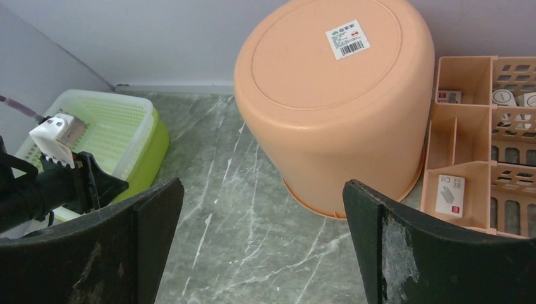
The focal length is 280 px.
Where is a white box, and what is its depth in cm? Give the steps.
Position in the image: (451, 185)
Endpoints: (448, 214), (452, 176)
Size in the image = sqrt((452 - 448)**2 + (214 - 176)**2) = 38 px
Physical size ~ 5.2 cm
Depth = focal length * physical size / size in the image = 280 * 5.2 / 38 = 38.3 cm
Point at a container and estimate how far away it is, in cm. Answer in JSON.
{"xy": [334, 69], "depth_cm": 25.6}
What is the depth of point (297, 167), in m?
0.298
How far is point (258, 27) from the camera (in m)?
0.318
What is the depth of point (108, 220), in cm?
8.3
